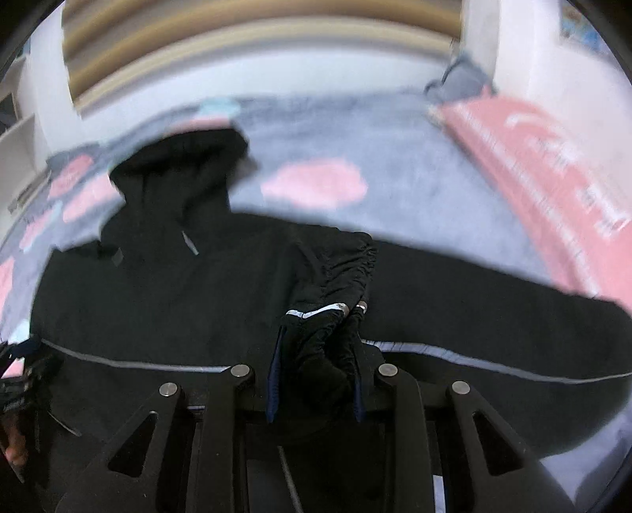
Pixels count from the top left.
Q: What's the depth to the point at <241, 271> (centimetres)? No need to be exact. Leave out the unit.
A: 23
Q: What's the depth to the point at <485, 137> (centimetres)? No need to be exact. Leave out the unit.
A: 37
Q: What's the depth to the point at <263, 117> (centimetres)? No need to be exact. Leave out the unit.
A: 53
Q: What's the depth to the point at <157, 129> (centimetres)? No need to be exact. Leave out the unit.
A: 54
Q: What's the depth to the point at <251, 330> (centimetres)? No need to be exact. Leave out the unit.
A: 19
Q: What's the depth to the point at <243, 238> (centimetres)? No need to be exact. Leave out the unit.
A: 25
